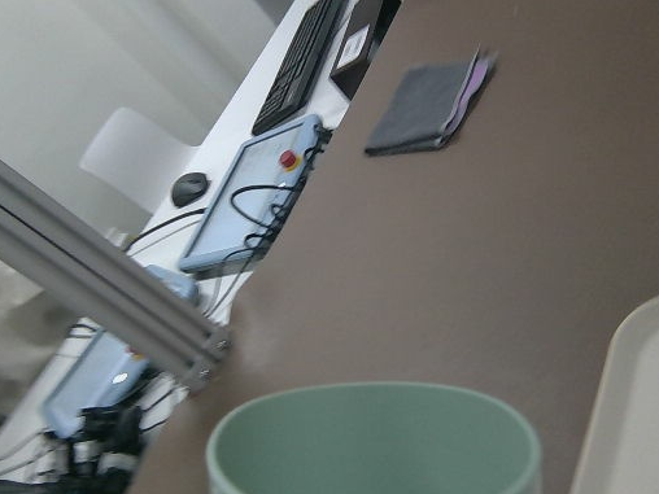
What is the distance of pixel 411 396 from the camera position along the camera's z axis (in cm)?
17.3

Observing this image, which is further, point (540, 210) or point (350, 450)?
point (540, 210)

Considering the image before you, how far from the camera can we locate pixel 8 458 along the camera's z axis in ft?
3.133

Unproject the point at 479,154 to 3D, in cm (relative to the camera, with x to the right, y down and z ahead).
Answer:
(15.6, -9.6, 62.5)

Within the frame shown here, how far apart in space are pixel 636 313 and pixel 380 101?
1.762ft

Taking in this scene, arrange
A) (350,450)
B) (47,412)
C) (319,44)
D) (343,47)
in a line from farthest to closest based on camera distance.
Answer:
(319,44) > (343,47) > (47,412) > (350,450)

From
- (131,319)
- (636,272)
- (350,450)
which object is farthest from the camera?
(131,319)

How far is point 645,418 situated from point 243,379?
0.301 metres

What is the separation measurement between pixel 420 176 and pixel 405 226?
8.4 cm

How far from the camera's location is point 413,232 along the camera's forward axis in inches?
22.36

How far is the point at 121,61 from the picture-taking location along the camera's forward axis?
2.235 m

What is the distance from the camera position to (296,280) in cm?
58.8

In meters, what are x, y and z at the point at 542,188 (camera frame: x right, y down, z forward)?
(0.190, -0.052, 0.539)

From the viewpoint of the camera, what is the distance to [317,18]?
1.292 m

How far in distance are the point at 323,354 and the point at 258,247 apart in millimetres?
318

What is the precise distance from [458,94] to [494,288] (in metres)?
0.328

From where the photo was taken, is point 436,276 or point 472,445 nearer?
point 472,445

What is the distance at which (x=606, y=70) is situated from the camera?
631mm

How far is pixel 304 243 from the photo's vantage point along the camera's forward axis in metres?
0.634

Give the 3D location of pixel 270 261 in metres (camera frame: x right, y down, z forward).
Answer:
(-0.062, 0.015, 0.636)

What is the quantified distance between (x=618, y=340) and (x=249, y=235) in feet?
1.720

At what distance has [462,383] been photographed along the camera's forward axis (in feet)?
1.338

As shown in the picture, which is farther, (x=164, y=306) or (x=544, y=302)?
(x=164, y=306)
